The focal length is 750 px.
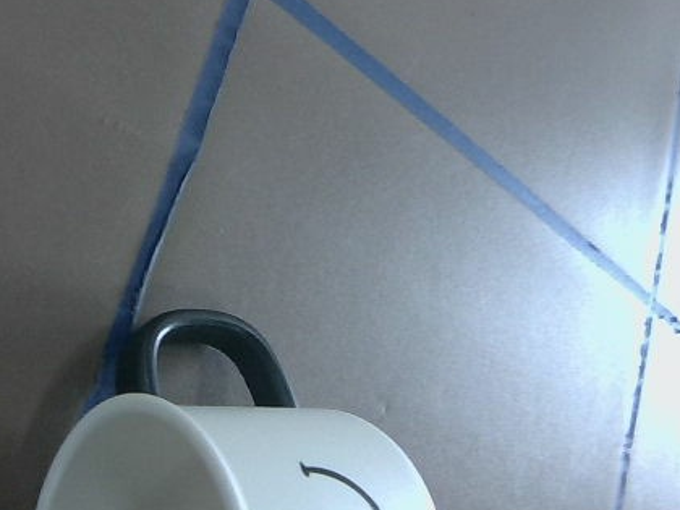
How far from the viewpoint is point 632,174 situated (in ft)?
1.71

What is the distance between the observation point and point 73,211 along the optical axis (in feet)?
0.75

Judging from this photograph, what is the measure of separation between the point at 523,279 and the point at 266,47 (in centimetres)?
21.0

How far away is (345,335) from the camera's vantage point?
321mm

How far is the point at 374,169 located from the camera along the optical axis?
1.090 feet

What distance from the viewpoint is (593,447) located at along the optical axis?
48.6 centimetres

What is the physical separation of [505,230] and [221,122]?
0.638 ft

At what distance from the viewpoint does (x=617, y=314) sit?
508 millimetres

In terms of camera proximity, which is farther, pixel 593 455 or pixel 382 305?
pixel 593 455

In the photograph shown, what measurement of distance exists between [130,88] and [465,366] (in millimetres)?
223

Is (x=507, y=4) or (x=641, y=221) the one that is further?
(x=641, y=221)

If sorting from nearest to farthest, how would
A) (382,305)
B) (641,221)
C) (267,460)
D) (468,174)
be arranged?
1. (267,460)
2. (382,305)
3. (468,174)
4. (641,221)

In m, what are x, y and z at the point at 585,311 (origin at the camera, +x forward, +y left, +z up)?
(0.475, -0.148, -0.034)

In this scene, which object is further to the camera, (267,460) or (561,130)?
(561,130)

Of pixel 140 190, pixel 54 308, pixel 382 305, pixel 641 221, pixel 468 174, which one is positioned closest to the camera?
pixel 54 308

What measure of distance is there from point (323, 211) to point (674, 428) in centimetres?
39.3

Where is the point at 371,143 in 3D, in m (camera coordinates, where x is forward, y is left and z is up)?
(0.330, -0.014, 0.049)

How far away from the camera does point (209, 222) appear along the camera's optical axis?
26.7cm

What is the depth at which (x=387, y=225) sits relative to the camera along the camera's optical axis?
0.34 metres

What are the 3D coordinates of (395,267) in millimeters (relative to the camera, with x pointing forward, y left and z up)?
(344, -25, -6)

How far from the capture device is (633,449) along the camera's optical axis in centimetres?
52.8

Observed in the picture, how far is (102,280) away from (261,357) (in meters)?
0.06

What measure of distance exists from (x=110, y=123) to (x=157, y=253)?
46 mm
